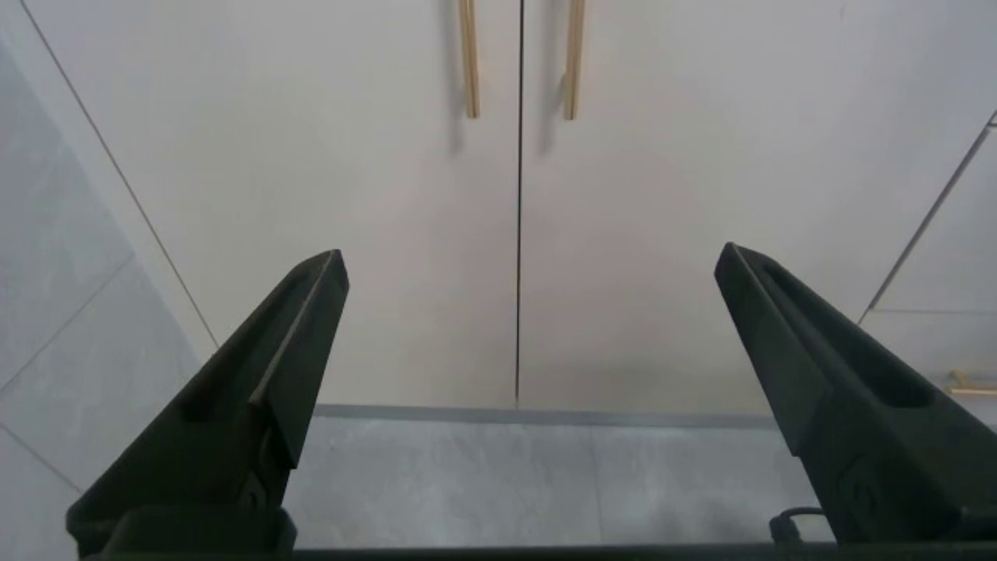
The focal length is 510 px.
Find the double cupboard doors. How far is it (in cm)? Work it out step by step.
Pixel: (655, 234)
Edges: (142, 207), (929, 207)
Size in pixels = 929 - 142 = 787 px
Actual size ~ 81.1 cm
Distance = focal length * actual size / size in pixels = 510 * 81.1 / 787 = 52.6 cm
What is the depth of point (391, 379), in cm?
71.2
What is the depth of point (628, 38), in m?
0.405
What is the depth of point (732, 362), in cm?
66.2
